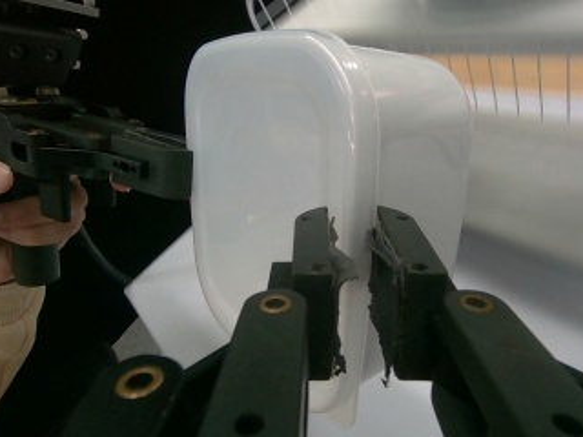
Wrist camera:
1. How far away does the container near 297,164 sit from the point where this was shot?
The depth is 141 mm.
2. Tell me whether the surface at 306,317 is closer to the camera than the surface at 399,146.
Yes.
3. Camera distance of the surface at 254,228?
I'd say 182 mm.
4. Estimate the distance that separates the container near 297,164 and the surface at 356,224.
I get 41 mm.
